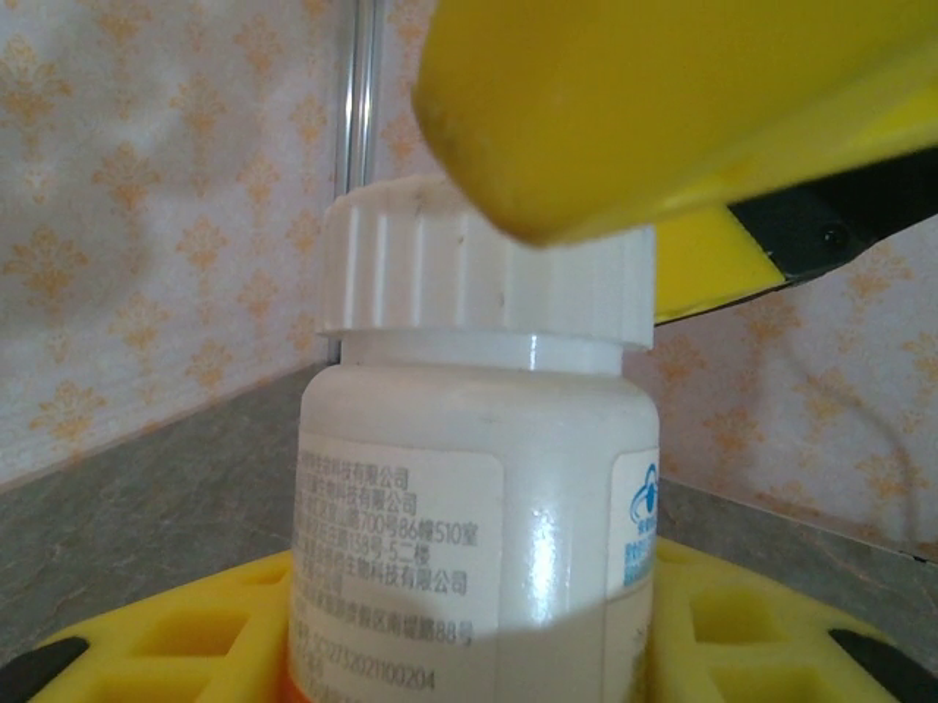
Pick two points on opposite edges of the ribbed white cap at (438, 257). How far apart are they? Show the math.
Actual span ~ 3.5 cm
Edges: (321, 253), (653, 265)
Span in the image = sqrt((653 - 321)**2 + (265 - 253)**2) = 332 px
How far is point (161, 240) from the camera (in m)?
0.512
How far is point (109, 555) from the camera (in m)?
0.376
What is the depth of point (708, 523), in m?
0.494
